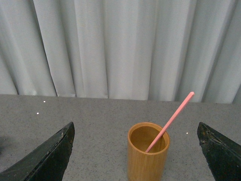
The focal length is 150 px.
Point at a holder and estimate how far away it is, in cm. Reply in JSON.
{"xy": [147, 155], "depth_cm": 26.3}
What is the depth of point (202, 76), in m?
0.574
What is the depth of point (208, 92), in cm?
65.8
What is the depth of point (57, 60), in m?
0.551
